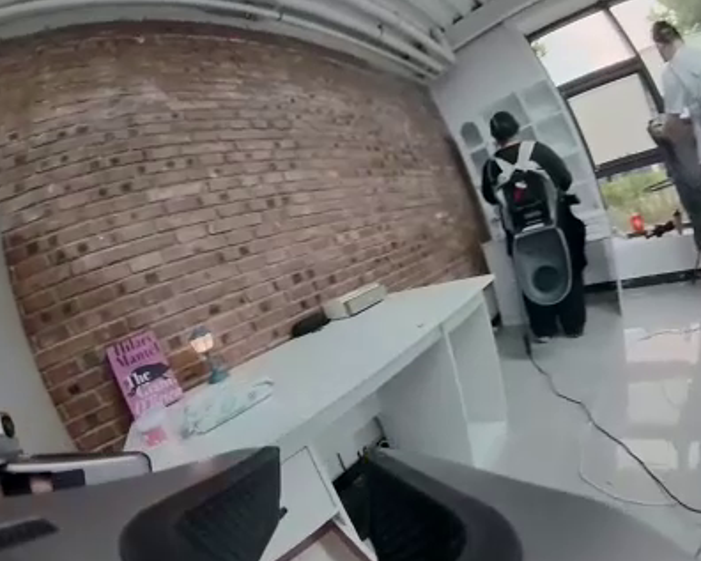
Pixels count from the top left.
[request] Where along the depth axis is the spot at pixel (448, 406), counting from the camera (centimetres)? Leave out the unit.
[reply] 81.8
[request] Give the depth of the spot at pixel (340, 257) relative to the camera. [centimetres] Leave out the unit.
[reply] 132.5
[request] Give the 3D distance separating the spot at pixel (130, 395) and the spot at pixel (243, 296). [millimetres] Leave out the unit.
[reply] 520
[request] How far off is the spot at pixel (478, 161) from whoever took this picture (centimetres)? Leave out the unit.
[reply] 244.2
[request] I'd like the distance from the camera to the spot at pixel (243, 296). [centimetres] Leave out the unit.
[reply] 96.2
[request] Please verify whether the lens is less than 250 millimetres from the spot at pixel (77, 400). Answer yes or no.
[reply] no
